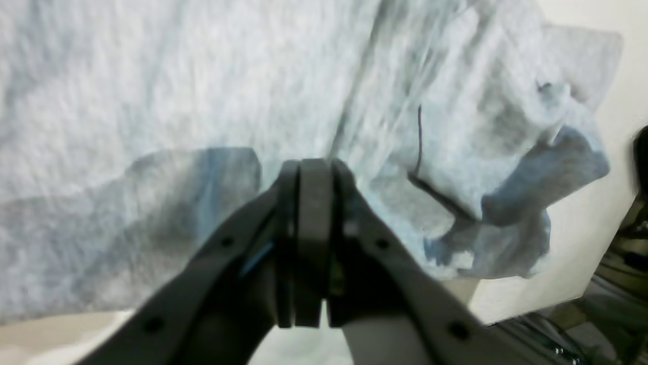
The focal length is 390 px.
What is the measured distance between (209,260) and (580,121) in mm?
234

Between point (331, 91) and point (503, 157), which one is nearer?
point (331, 91)

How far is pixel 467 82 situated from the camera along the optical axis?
0.188m

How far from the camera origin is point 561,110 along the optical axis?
0.220 m

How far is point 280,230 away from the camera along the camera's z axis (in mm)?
94

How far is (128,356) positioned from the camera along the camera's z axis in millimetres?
57

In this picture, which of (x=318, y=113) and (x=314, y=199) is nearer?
(x=314, y=199)

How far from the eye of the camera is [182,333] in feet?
0.204

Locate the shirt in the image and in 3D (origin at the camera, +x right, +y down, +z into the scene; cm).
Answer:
(496, 147), at (9.7, -2.0, 22.2)

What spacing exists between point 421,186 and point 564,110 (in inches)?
3.66

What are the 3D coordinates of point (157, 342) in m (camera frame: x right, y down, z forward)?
(-0.026, 0.025, 0.060)

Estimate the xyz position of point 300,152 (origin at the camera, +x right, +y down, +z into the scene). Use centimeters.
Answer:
(-0.9, -1.1, 14.6)

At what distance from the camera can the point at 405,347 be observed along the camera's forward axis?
0.227ft

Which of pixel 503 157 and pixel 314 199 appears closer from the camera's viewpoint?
pixel 314 199

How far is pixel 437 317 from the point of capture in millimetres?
67

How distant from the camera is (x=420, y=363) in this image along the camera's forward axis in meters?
0.063

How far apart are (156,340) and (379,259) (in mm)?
45

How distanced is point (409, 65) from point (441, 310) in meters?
0.104

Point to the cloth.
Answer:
[63, 74]
